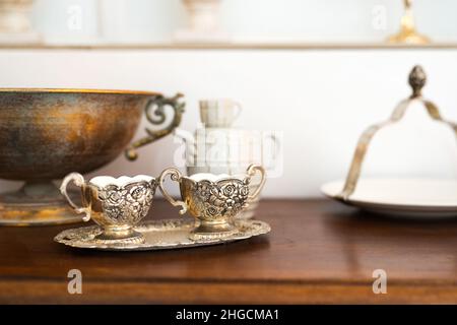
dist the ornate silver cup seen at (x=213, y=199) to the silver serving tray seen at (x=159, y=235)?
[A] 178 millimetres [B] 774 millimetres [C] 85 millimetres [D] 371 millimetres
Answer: C
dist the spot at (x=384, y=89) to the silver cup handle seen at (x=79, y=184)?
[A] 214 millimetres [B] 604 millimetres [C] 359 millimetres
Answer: B
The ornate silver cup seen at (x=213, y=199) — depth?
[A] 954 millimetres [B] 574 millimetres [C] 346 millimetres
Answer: A
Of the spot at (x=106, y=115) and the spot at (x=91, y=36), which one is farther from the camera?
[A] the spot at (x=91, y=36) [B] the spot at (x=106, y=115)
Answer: A
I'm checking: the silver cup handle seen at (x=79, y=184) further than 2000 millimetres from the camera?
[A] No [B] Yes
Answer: A
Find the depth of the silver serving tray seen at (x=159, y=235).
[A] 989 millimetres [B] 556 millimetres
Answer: A
